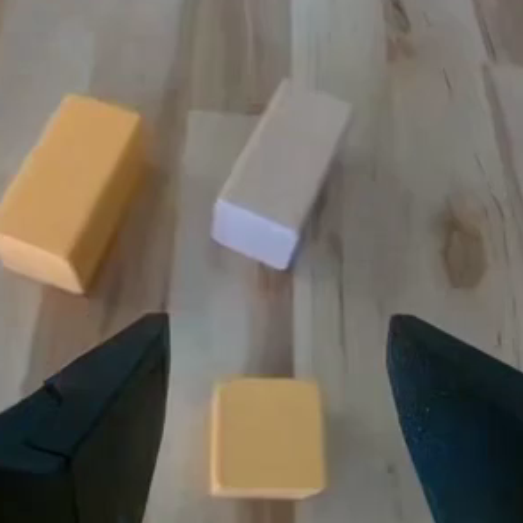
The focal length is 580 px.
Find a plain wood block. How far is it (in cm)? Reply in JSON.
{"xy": [269, 194], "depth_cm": 19.1}
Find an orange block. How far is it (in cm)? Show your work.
Position in the image: (56, 219)
Edges: (22, 165), (122, 215)
Apparent span = sqrt((122 - 22)^2 + (215 - 165)^2) = 112 px
True span ≈ 3.7 cm
Distance from the camera = focal length * true span / apparent span = 580 * 3.7 / 112 = 19.2 cm
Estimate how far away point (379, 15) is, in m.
0.278
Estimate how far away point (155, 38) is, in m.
0.260
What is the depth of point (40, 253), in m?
0.179
